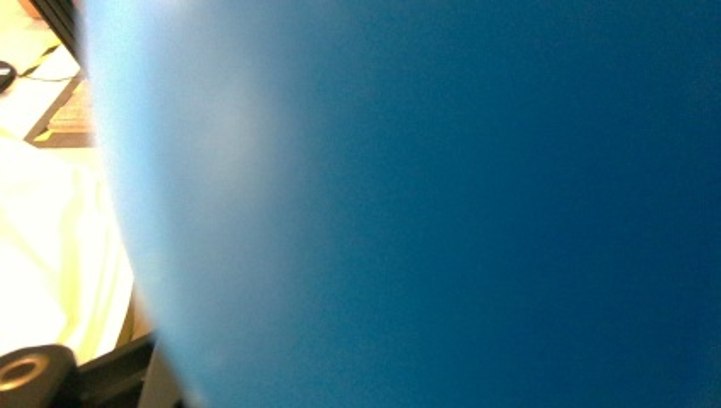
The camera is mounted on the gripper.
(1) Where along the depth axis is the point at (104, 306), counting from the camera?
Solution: 0.319 m
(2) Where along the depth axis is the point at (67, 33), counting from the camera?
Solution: 1.245 m
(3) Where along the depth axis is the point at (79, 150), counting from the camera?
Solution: 1.276 m
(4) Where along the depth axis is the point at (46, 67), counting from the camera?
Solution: 1.550 m
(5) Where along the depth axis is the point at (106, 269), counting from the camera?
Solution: 0.330 m
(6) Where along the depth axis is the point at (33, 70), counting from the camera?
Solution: 1.537 m
